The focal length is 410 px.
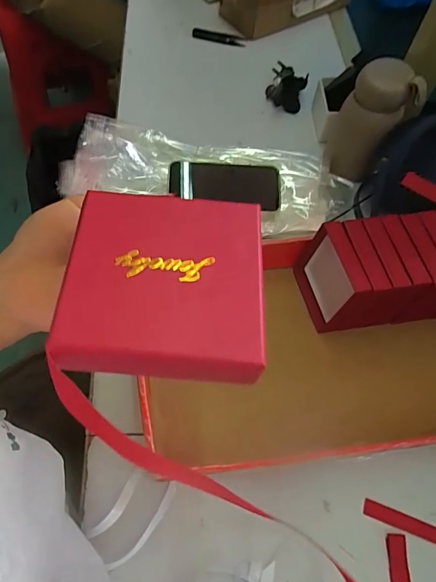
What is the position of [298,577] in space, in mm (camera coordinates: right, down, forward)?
(72, 258, 367)

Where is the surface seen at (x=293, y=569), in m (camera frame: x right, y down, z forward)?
(0.067, 0.253, 0.369)

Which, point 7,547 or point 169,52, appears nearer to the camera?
point 7,547

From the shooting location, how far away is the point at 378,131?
58.2 centimetres

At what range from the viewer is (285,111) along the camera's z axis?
72.7 cm

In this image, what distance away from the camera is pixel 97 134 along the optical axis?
1.891ft

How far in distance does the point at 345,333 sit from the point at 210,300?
1.192 feet

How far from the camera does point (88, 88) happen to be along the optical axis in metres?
1.44

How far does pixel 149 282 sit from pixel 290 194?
1.420 ft

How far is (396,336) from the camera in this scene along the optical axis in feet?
1.68

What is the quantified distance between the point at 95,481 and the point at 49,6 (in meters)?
1.35

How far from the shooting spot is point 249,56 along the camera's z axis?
78.0cm

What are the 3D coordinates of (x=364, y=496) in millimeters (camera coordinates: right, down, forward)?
(143, 203, 410)

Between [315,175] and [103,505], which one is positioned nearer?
[103,505]

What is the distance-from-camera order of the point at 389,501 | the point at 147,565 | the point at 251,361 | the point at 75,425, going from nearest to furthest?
the point at 251,361
the point at 147,565
the point at 389,501
the point at 75,425

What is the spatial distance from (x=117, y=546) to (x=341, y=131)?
58.8 cm

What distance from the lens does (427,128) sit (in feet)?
1.66

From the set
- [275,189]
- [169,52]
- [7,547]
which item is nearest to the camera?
[7,547]

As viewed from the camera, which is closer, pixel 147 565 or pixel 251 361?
pixel 251 361

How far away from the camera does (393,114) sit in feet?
1.83

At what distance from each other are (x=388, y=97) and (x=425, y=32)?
0.11 metres

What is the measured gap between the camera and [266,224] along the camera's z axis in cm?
56.5

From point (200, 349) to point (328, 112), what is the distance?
585 mm
